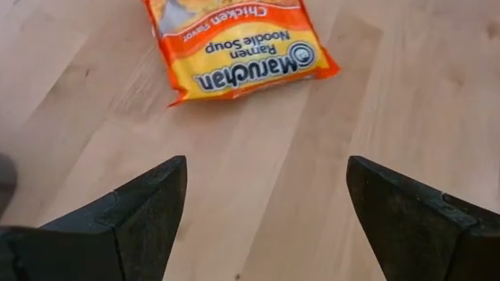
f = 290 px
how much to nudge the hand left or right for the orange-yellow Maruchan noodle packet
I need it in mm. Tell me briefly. Approximately 16 millimeters to the left.
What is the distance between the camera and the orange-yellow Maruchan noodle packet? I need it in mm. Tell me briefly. That's 219 millimeters.
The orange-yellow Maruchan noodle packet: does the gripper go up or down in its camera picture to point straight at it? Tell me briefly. Up, in the image.
